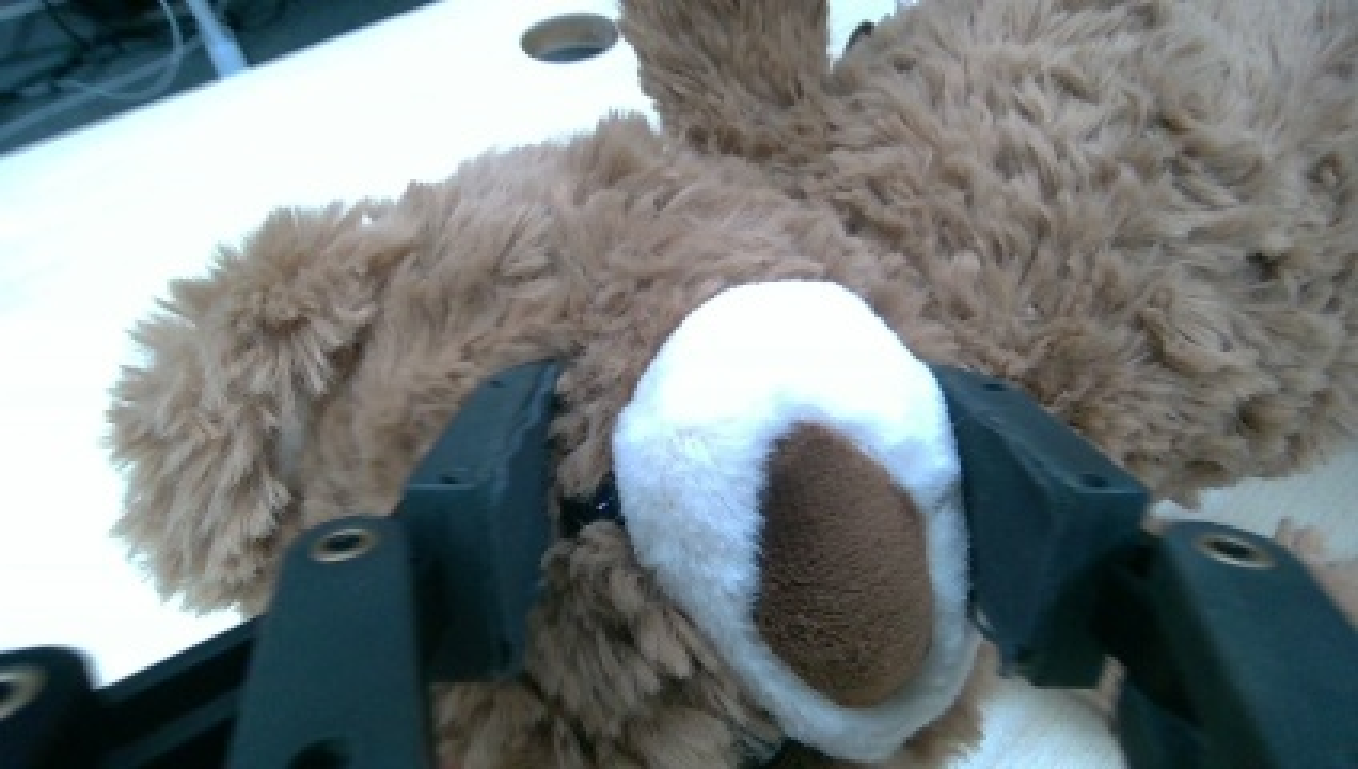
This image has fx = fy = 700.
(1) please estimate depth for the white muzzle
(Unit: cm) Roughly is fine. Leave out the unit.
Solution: 9
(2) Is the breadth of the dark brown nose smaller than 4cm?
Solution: Yep
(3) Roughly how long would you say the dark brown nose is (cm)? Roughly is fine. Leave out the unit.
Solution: 3
